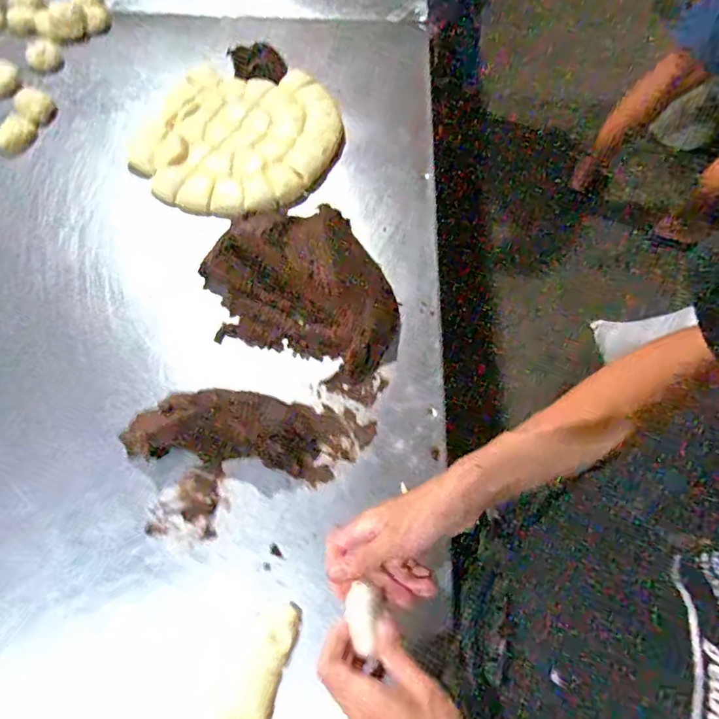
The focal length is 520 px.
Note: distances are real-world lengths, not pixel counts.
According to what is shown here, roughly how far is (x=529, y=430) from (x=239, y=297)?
44.0 cm

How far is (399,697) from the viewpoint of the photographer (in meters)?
0.38

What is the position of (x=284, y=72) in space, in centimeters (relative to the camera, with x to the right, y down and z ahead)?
(-12.9, -49.3, 89.8)

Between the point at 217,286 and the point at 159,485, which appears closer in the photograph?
the point at 159,485

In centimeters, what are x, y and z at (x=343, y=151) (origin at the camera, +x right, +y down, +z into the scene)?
(-2.6, -33.2, 83.6)

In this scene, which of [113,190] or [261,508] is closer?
[261,508]

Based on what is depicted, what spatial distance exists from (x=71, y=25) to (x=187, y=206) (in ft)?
1.49

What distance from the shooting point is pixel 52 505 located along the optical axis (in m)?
0.63

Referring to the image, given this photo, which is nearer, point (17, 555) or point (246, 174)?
point (17, 555)

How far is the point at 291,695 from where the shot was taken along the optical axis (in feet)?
1.73

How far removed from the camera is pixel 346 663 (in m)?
0.41

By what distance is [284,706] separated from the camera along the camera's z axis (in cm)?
52.3

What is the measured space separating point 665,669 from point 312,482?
41.5cm

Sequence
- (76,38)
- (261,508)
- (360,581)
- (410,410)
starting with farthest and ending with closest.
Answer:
(76,38) > (410,410) > (261,508) > (360,581)

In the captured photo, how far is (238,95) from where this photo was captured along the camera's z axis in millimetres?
879

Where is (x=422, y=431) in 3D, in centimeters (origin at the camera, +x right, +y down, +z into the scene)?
(8.0, 9.1, 66.3)

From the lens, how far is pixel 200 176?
31.91 inches

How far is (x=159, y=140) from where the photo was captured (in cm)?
83.0

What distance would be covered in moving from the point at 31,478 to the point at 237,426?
265 millimetres

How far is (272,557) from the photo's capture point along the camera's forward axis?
586 millimetres

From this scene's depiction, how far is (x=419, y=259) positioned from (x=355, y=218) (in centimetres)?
11.3

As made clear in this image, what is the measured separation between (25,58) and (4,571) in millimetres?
844

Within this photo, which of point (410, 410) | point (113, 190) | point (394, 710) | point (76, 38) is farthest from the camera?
point (76, 38)
